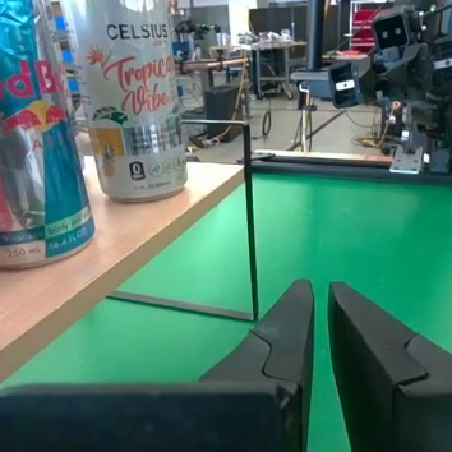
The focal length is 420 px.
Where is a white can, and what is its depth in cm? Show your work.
Location: (116, 19)
Edges: (82, 100), (176, 87)
Size in pixels = √((176 - 82)² + (100 - 87)²) = 95 px
Physical size ≈ 5.4 cm
Depth = focal length · physical size / size in pixels = 420 · 5.4 / 95 = 23.9 cm
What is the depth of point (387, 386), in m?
0.062
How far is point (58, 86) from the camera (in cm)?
18.2
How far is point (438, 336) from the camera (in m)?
0.348
